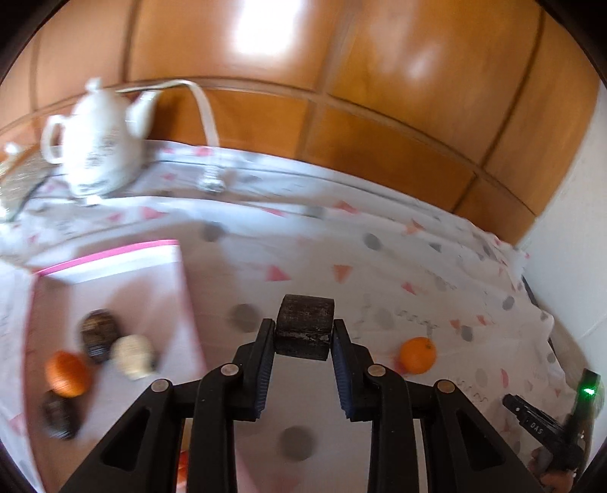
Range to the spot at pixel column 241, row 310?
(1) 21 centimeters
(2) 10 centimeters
(1) 21 centimeters
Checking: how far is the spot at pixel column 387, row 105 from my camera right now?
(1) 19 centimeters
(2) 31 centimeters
(2) 31 centimeters
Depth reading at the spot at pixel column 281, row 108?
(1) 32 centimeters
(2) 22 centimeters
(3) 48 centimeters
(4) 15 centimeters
(1) 32 centimeters
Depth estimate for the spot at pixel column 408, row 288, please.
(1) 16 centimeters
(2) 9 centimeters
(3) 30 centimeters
(3) 30 centimeters
